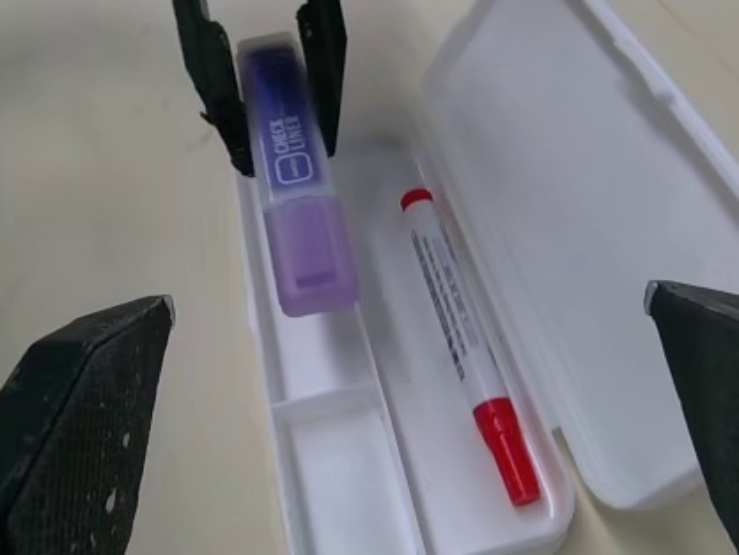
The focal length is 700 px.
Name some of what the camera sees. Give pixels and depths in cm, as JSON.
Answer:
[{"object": "lid", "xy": [621, 206], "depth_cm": 21.7}]

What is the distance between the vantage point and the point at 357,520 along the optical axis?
225 mm

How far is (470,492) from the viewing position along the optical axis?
0.747ft

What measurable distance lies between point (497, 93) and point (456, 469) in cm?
14.3

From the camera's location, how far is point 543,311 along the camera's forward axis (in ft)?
0.79

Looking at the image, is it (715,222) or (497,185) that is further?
(497,185)

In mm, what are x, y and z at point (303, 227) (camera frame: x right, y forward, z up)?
(-21, 222, 16)

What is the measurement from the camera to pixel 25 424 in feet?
0.21

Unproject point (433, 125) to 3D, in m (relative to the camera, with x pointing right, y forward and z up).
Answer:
(0.029, 0.306, 0.067)

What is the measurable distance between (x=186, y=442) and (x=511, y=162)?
15.7 centimetres

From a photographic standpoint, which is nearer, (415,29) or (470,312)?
(470,312)

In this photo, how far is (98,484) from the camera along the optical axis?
0.07 meters

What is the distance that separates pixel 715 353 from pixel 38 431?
3.01 inches

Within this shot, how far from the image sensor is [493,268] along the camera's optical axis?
0.27m

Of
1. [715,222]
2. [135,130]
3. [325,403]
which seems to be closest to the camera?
[715,222]

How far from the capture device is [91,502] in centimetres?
7.1

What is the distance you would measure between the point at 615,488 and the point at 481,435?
0.148ft

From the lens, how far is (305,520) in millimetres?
227
